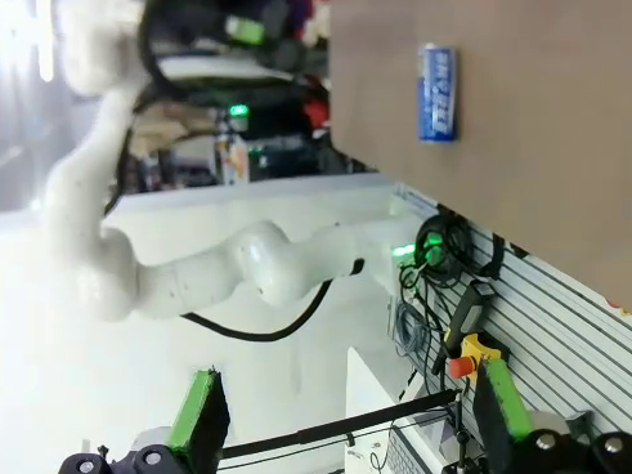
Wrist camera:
true width of the blue can near <438, 59> (cm): 4.9
depth at the blue can near <438, 59> (cm): 58.5
